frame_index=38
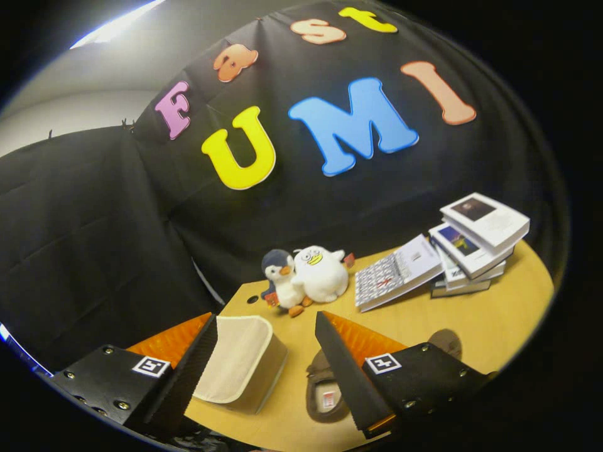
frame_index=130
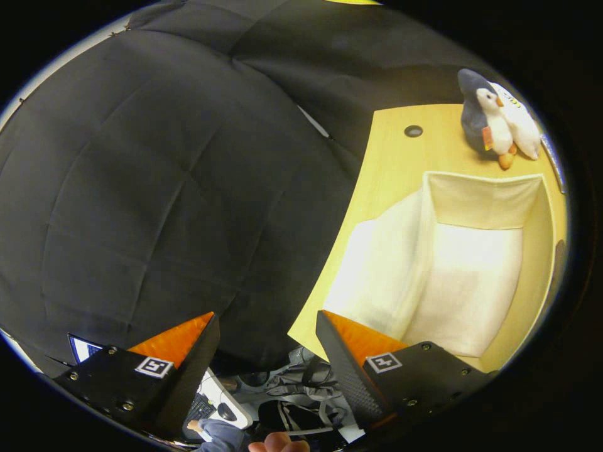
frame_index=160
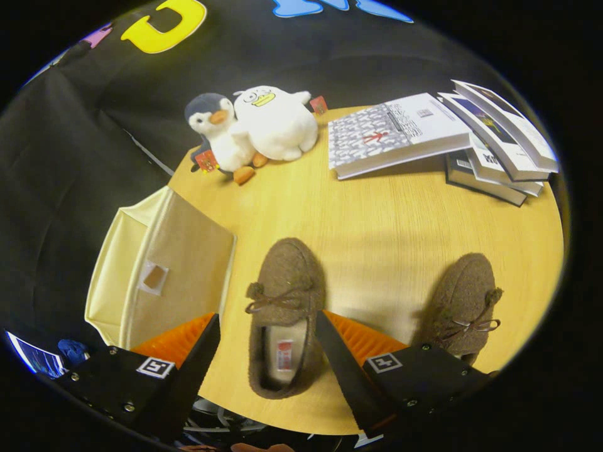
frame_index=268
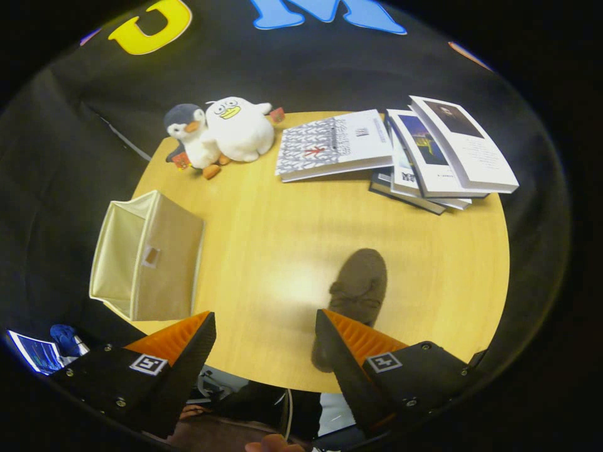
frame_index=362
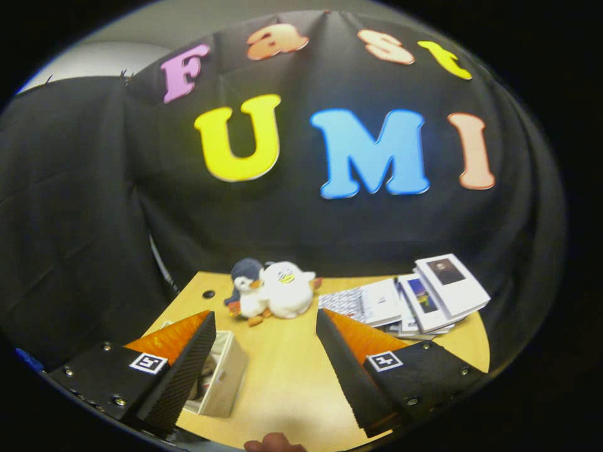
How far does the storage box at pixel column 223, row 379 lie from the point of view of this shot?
11.2 inches.
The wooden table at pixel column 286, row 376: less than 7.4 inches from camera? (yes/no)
No.
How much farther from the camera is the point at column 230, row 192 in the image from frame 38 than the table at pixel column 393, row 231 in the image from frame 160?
20.7 inches.
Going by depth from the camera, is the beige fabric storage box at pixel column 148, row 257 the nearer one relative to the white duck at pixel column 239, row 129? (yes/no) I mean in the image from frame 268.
Yes.
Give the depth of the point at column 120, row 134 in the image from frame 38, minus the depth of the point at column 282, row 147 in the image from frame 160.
16.9 inches.
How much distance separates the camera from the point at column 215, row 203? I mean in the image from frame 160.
17.2 inches.
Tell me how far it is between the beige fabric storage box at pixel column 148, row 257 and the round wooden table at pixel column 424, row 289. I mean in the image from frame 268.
19.8 inches.
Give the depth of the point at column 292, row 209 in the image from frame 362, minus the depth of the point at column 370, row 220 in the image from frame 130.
8.4 inches.
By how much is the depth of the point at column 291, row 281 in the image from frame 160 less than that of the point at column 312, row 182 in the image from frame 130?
24.6 inches.
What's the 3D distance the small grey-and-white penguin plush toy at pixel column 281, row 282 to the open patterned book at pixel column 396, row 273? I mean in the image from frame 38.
13.4 inches.
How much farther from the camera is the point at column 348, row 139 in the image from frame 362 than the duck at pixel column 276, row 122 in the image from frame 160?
7.5 inches.
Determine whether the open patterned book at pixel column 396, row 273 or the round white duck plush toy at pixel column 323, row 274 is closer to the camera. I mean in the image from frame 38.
The open patterned book.
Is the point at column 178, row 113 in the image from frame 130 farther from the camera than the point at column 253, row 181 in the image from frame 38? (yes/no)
No.
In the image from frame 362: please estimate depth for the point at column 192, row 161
26.2 inches.
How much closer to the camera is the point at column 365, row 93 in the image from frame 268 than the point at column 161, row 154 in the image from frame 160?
15.6 inches.
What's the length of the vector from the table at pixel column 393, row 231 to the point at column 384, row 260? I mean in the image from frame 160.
1.9 inches.
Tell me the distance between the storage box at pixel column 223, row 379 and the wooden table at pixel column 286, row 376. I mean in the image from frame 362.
6.6 inches.
